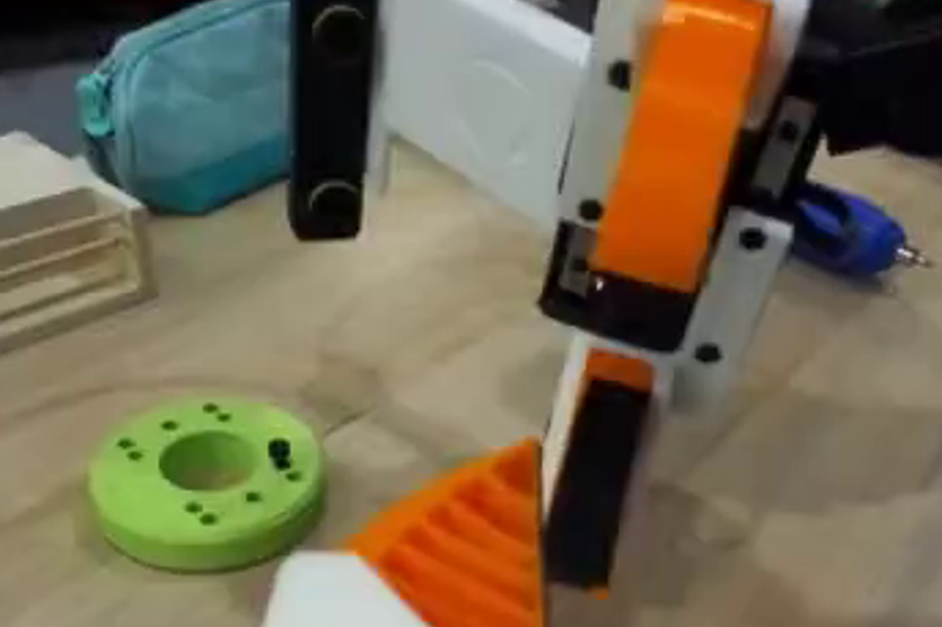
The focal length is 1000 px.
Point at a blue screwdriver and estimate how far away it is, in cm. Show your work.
Pixel: (855, 231)
Edges: (838, 274), (863, 199)
Apparent size = √((863 − 838)² + (274 − 199)²) = 79 px
True size ≈ 4.7 cm
Depth = focal length × true size ÷ apparent size = 1000 × 4.7 ÷ 79 = 59.5 cm
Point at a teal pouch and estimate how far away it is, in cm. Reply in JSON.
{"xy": [195, 94], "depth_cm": 57.8}
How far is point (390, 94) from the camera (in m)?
0.34
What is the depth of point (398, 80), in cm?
33.9
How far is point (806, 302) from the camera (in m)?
0.60
